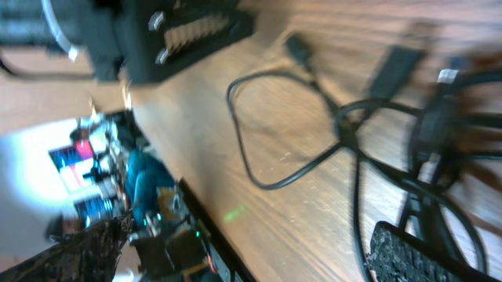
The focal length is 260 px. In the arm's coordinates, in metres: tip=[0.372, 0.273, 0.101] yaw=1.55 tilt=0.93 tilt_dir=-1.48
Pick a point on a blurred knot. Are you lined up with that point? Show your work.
Blurred knot: pixel (431, 134)
Spot straight below the gripper: (393, 145)
Offset right in the image ~ 0.017 m
Offset up in the image ~ 0.016 m
Image right, in the arm's axes = (cos(yaw), sin(yaw)) = (cos(1.55), sin(1.55)) = (0.021, 1.000)
Image up, in the arm's axes = (-sin(yaw), cos(yaw)) = (-1.000, 0.021)
Move = offset right * image right + offset up * image up = 0.017 * (0.021, 1.000) + 0.016 * (-1.000, 0.021) = (-0.016, 0.017) m
New position = tip + move = (0.372, 0.273) + (-0.016, 0.017) = (0.356, 0.290) m
Distance to move = sqrt((-0.016)**2 + 0.017**2) = 0.023 m
Lined up (within 0.02 m)? 0.023 >= 0.02, so no
